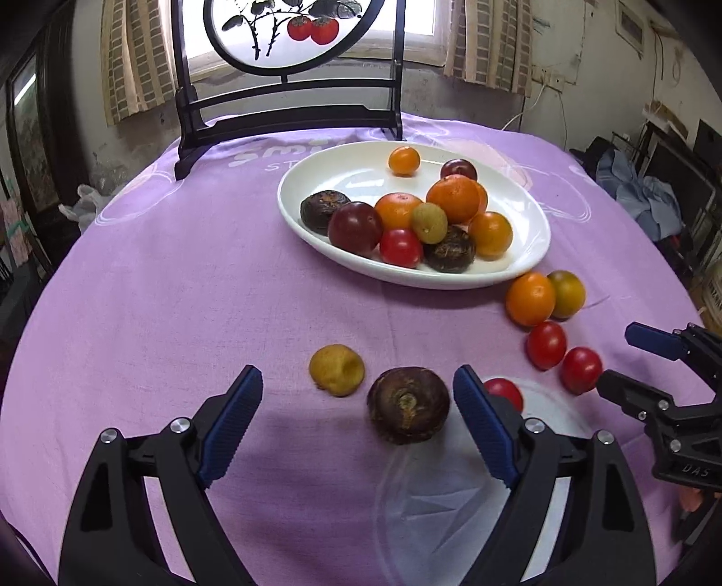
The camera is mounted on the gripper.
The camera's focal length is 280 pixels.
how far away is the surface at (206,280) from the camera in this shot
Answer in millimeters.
Estimated at 196 millimeters.

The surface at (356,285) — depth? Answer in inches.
Close to 7.7 inches.

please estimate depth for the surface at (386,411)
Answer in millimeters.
123 millimeters, roughly.

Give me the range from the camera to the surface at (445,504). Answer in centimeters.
It's 10.5 centimeters away.

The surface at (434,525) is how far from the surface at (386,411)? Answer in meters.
Best guess: 0.067 meters.

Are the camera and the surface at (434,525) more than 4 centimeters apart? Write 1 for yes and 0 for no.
1

